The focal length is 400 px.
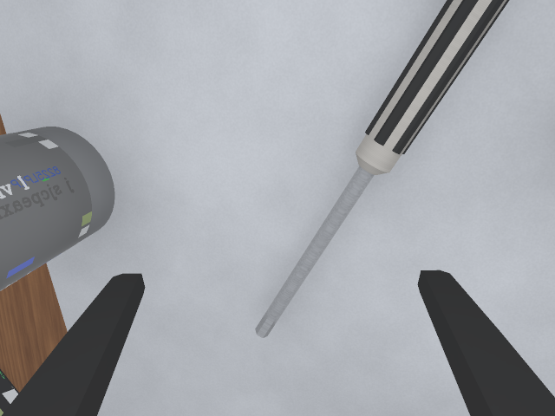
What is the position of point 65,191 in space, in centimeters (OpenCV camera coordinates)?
(-7.3, -0.6, 13.8)

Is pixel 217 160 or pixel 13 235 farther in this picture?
pixel 217 160

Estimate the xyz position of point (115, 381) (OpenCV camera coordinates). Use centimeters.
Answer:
(-8.2, 8.8, 20.3)

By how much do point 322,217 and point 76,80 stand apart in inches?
4.20

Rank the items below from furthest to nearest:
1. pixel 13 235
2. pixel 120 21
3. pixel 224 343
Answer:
pixel 224 343, pixel 120 21, pixel 13 235

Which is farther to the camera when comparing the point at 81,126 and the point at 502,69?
the point at 81,126

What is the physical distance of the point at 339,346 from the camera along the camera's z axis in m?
0.167

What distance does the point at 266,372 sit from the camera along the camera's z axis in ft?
0.590

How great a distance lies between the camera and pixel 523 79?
0.395ft

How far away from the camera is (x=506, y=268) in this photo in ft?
0.462

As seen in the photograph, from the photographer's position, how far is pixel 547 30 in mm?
115

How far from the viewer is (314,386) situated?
177 mm

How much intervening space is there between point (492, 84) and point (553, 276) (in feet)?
0.230

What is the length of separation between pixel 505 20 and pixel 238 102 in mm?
86

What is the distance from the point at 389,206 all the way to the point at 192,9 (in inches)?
3.77

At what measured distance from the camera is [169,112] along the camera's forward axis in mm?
148

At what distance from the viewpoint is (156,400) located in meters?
0.201
